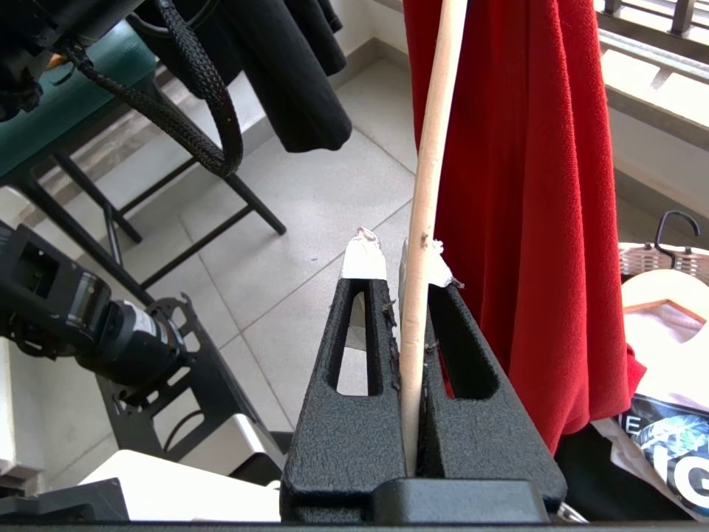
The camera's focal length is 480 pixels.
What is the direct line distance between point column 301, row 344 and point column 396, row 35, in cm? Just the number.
102.5

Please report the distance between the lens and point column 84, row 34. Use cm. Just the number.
21.8

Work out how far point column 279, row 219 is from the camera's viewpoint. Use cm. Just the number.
145.0

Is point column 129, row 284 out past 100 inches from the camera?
No

